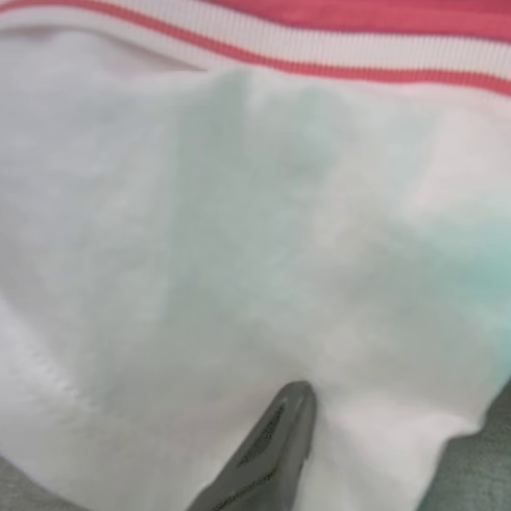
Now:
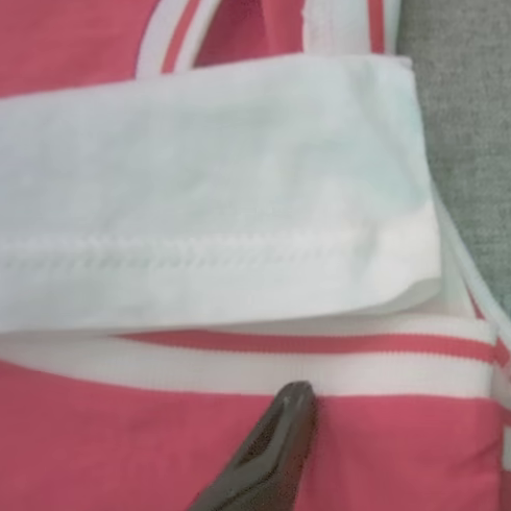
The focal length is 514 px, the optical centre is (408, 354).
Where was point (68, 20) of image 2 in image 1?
out of view
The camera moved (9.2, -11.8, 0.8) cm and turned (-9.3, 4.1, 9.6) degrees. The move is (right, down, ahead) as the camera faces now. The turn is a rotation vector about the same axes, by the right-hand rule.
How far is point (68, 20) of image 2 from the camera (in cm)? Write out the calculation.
Same point in image 1: out of view, so can't triangulate
Depth ≈ 12.1 cm
